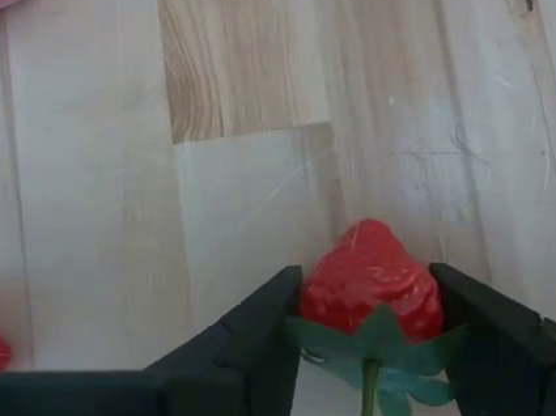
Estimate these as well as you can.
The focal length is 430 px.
Distance from the claw tips to the small red toy strawberry at x=372, y=281 is estimated at 2.5 cm.
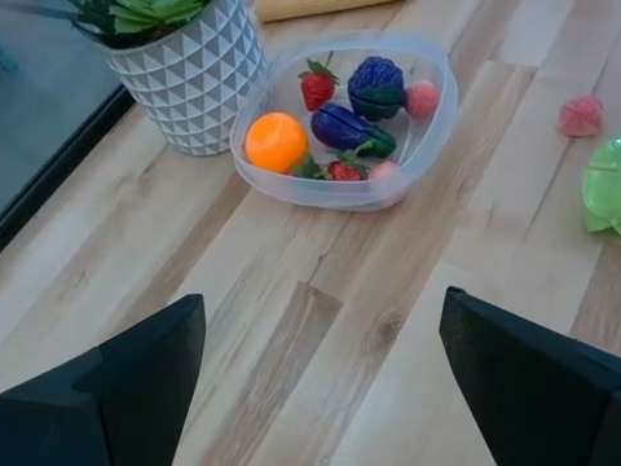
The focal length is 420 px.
Distance from the claw tips to the purple vegetable at x=344, y=128 is estimated at 25.6 cm.
